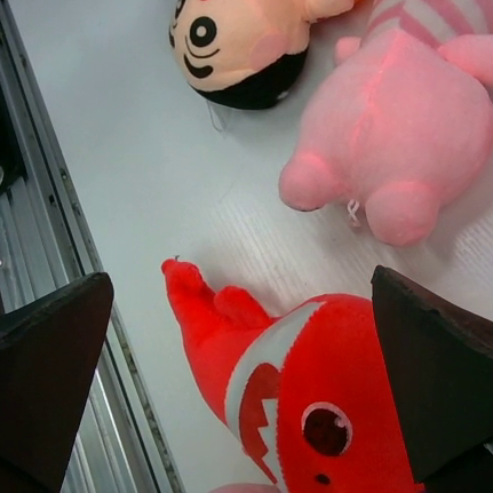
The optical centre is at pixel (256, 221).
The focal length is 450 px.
Prompt: Using the camera's axis convention (x right, y down, z forward), give the vector in cm that goes from the gripper's fingertips to the red shark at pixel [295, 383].
Response: (2.3, 5.5, 5.8)

Prompt: If the gripper had to move its fingertip point to the pink animal, what x, y, z displacement in cm along the camera axes (x right, y down, z forward) would that be?
Response: (8.1, -6.8, 8.8)

